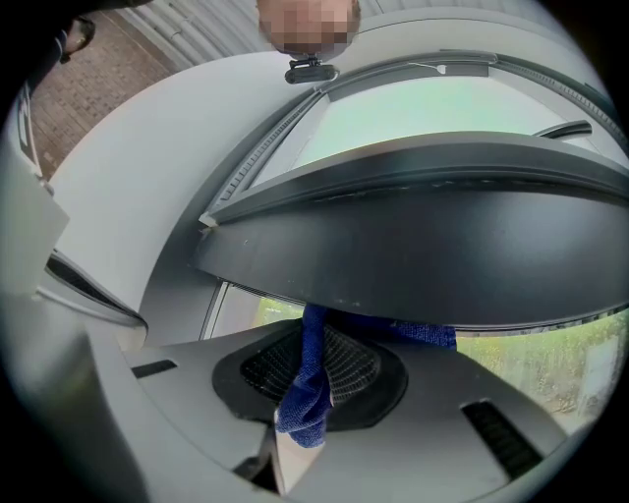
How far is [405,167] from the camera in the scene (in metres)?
0.073

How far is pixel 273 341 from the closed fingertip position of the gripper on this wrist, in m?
0.039

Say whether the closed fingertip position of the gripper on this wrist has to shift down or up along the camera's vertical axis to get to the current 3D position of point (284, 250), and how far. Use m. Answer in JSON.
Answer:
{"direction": "up", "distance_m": 0.050}

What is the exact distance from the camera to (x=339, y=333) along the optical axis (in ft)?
0.283

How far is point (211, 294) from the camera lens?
8.93 inches

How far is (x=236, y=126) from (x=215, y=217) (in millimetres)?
281

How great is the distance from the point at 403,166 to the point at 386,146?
0.050 ft

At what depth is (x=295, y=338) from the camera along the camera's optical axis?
9.1 centimetres

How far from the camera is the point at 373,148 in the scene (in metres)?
0.076

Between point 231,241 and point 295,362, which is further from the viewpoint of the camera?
point 231,241

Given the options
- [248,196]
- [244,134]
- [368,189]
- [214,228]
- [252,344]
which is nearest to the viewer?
[252,344]

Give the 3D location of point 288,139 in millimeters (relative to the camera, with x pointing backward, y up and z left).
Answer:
(-323, 268, 69)

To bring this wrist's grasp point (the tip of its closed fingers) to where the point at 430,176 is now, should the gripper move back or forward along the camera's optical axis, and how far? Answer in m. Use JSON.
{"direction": "back", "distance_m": 0.038}

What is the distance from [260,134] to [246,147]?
0.071 m

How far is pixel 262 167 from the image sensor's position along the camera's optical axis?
27.7 centimetres

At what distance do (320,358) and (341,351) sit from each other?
2.8cm

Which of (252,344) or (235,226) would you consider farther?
(235,226)

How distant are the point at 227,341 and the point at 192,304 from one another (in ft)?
0.708

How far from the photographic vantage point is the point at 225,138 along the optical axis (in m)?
0.266

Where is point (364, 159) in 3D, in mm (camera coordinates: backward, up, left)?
(-78, 52, -29)

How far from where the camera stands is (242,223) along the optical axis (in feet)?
0.514

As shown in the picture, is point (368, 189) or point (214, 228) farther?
point (214, 228)

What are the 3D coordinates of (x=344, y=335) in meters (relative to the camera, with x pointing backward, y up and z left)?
(-0.082, -0.056, -0.018)

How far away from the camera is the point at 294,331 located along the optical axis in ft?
0.293

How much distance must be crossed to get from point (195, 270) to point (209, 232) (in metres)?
0.073

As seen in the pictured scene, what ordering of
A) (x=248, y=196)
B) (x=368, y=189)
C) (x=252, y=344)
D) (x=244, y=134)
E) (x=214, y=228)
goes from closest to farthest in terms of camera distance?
(x=252, y=344) < (x=368, y=189) < (x=248, y=196) < (x=214, y=228) < (x=244, y=134)

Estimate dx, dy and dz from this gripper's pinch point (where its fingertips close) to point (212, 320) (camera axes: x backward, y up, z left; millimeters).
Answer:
(-115, -86, 184)
